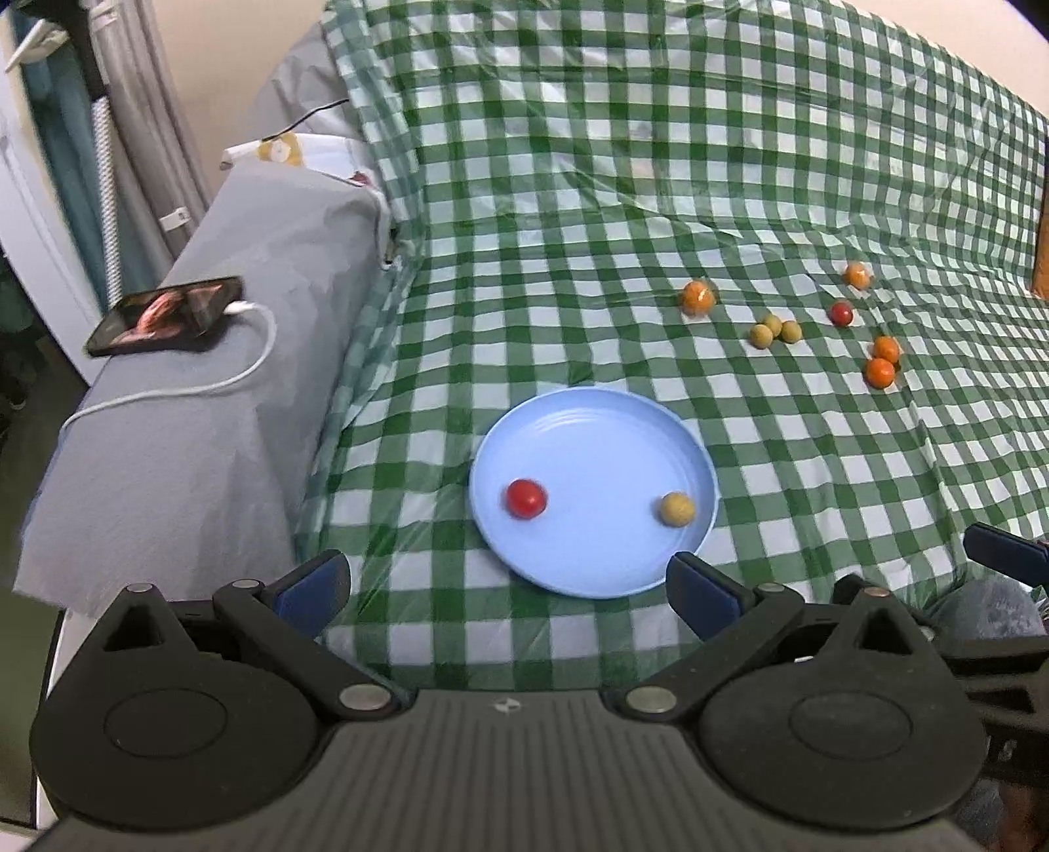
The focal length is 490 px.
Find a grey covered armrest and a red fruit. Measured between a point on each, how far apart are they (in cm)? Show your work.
Grey covered armrest: at (183, 495), depth ≈ 24.8 cm
Red fruit: at (526, 498), depth ≈ 36.4 cm
Gap across the image ≈ 21.2 cm
Depth gap = 36.4 - 24.8 = 11.6 cm
Total distance = sqrt(gap across the image^2 + depth gap^2) = sqrt(21.2^2 + 11.6^2) = 24.2 cm
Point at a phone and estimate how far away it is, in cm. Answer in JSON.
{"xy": [169, 318], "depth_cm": 30.2}
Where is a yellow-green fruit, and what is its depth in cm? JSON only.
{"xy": [675, 507], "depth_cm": 35.3}
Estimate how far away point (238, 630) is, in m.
0.073
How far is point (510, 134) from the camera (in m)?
0.573
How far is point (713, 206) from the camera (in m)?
0.616
